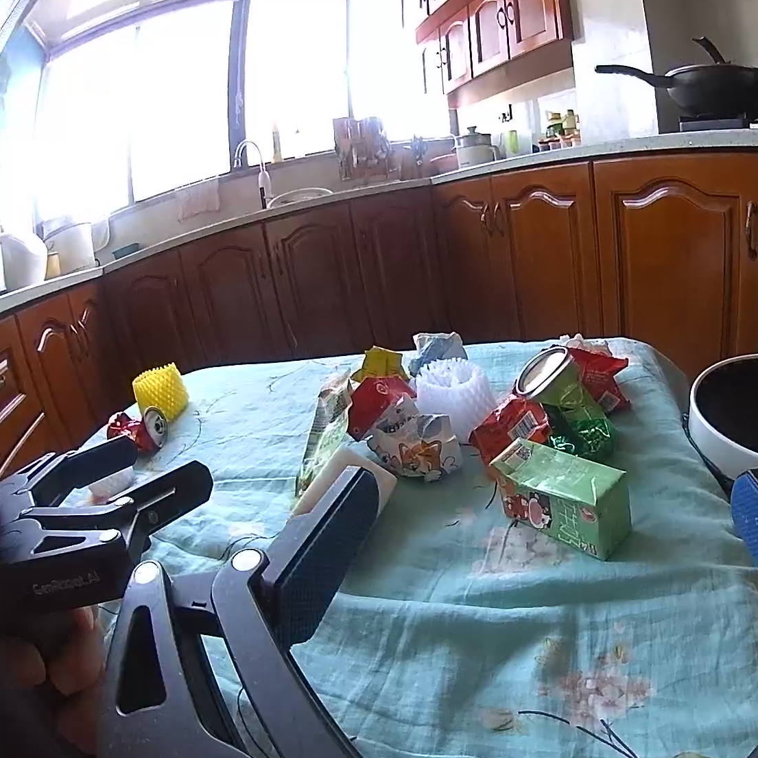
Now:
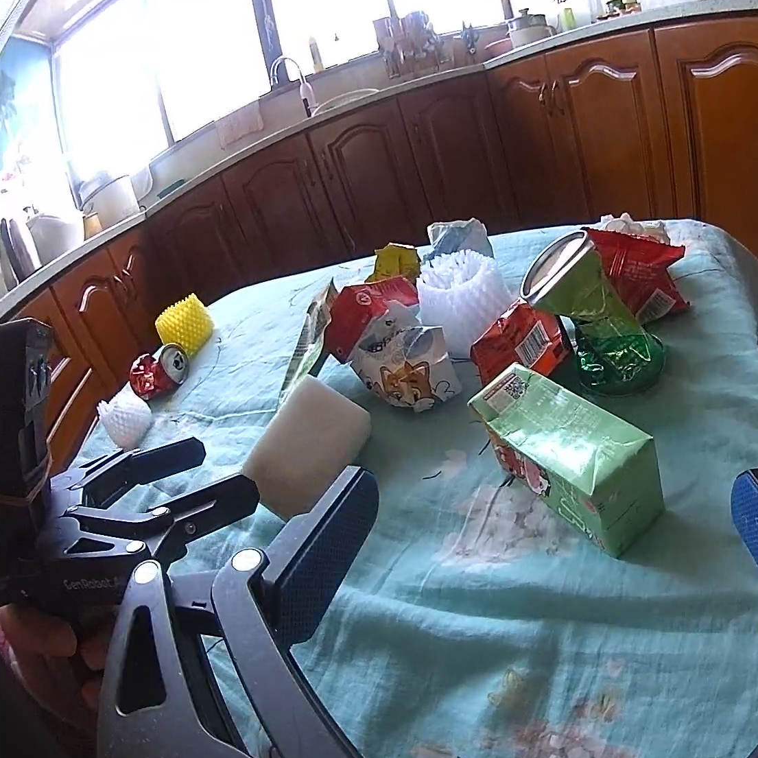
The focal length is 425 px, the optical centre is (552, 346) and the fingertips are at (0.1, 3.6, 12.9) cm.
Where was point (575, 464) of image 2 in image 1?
[578, 492]
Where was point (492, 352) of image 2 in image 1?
[488, 436]
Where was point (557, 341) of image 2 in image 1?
[544, 424]
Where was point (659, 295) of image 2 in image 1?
[608, 395]
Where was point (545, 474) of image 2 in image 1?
[547, 510]
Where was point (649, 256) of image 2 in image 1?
[602, 367]
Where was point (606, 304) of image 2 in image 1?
[582, 397]
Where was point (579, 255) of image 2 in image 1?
[564, 364]
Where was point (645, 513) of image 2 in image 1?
[621, 530]
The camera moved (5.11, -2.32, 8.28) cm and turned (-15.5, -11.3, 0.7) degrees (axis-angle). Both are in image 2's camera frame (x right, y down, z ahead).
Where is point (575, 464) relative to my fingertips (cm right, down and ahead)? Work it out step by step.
Match in image 1: (578, 492)
Lens distortion: small
Without the rotation = (578, 492) rotated by (15.5, 11.3, -0.7) degrees = (662, 373)
Parallax in y = 373 - 464 = -91 px
Pixels from centre = 373 - 346 = 27 px
Depth = (focal length * move down - pixels from centre * move ahead) / parallax = (425 * (-2.32) - 27 * 8.28) / (-91) = (-986 - 223.56) / (-91) = -1209.56 / (-91) = 13.3 cm
Right of the camera = (x - centre x) * depth / focal length = (575 - 552) * 13.3 / 425 = 0.7 cm
Down from the camera = (y - centre y) * depth / focal length = (464 - 346) * 13.3 / 425 = 3.7 cm
From the fingertips = (right, down, depth) - fingertips = (0.7, 3.7, 13.3) - (0.1, 3.6, 12.9) = (0.6, 0.1, 0.4) cm
Is that point where the fingertips would close? yes
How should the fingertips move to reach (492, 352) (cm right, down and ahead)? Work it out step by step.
Match in image 1: (488, 436)
Lens distortion: small
Without the rotation = (488, 436) rotated by (15.5, 11.3, -0.7) degrees = (574, 319)
Parallax in x = 574 - 492 = 82 px
Pixels from centre = 574 - 552 = 22 px
Depth = (focal length * move right - pixels from centre * move ahead) / parallax = (425 * 5.11 - 22 * 8.28) / 82 = (2171.75 - 182.16) / 82 = 1989.59 / 82 = 24.3 cm
Right of the camera = (x - centre x) * depth / focal length = (492 - 552) * 24.3 / 425 = -3.4 cm
Down from the camera = (y - centre y) * depth / focal length = (352 - 346) * 24.3 / 425 = 0.3 cm
From the fingertips = (right, down, depth) - fingertips = (-3.4, 0.3, 24.3) - (0.1, 3.6, 12.9) = (-3.5, -3.3, 11.4) cm
Is that point where the fingertips would close? no
